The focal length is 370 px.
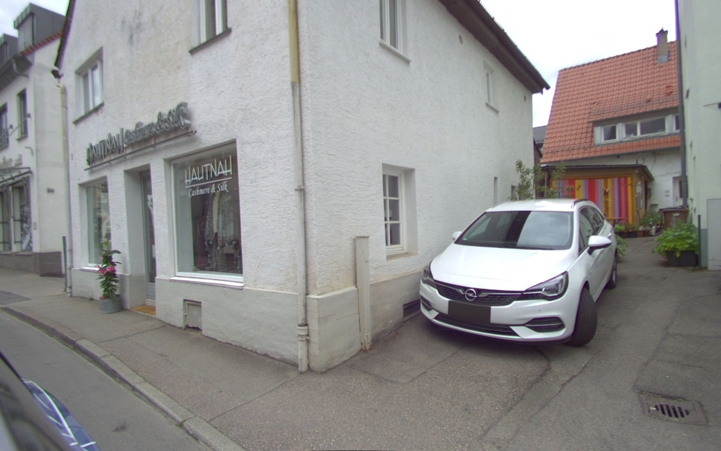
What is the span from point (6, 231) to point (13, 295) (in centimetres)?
947

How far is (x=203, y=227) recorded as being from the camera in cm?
578

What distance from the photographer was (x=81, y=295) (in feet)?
24.8

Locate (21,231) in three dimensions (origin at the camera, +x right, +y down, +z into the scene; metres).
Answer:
(-12.60, 0.26, 14.17)

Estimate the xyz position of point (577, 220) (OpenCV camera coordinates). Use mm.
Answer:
(2724, -44, 4585)

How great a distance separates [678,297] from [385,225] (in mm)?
4131

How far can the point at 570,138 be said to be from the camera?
734 inches

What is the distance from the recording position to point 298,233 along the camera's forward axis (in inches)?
145

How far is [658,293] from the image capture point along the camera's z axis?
17.2 feet

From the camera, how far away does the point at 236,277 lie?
7.69m

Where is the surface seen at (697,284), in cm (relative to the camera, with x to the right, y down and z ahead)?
(504, 86, 552)

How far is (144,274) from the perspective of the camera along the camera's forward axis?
6351mm

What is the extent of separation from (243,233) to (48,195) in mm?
12860

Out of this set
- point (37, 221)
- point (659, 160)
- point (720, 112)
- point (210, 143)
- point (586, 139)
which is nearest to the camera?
point (210, 143)

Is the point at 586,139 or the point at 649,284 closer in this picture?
the point at 649,284

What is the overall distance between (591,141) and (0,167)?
25.6 m

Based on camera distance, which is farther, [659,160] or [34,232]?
[659,160]

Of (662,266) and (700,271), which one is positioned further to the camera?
(662,266)

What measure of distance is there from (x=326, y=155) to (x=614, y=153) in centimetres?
1758

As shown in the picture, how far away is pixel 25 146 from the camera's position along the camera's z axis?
1324cm

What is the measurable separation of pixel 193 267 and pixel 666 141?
18868 mm

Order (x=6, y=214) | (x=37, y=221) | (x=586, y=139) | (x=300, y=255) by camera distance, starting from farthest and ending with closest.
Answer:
(x=586, y=139) > (x=6, y=214) > (x=37, y=221) > (x=300, y=255)

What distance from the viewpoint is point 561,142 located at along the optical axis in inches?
740
